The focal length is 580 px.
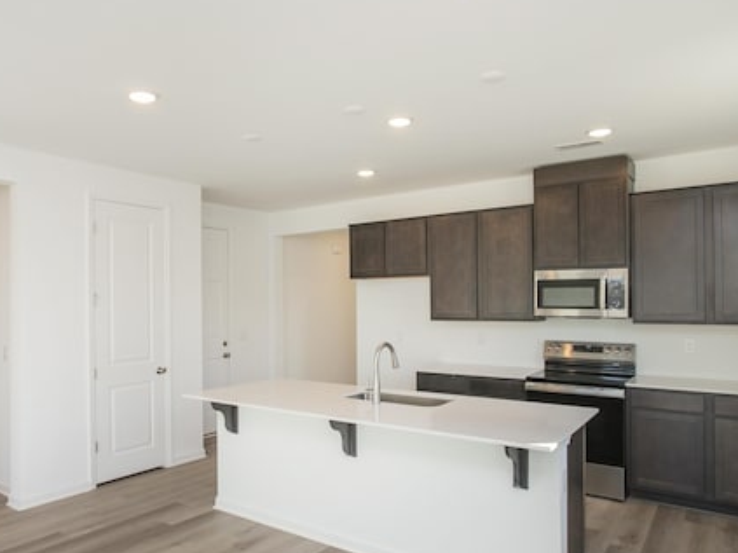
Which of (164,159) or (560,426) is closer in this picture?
(560,426)

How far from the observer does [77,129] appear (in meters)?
3.55

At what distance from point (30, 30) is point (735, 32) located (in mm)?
2829

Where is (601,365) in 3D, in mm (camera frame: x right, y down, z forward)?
(1821, 708, 4655)

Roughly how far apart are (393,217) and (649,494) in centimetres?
329

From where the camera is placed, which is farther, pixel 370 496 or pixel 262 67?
pixel 370 496

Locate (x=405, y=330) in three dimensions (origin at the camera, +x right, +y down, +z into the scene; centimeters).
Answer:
(36, 56, 592)

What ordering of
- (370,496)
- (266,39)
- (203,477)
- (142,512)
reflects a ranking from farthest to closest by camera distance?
(203,477)
(142,512)
(370,496)
(266,39)

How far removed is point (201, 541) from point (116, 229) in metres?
2.52

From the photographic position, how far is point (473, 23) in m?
2.31

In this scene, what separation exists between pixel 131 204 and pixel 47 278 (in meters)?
0.92

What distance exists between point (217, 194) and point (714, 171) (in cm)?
422

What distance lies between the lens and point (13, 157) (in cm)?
393

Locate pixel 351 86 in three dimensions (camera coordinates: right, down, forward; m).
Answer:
(-0.09, -0.96, 2.95)

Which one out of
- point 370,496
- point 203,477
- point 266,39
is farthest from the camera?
point 203,477

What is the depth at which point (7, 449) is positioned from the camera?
13.5ft

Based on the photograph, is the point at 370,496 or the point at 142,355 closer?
the point at 370,496

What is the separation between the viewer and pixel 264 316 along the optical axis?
675 centimetres

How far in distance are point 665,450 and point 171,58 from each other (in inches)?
153

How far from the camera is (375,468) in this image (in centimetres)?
325

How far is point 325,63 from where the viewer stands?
2.66m

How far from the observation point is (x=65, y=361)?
4.20m

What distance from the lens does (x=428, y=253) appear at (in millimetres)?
5353
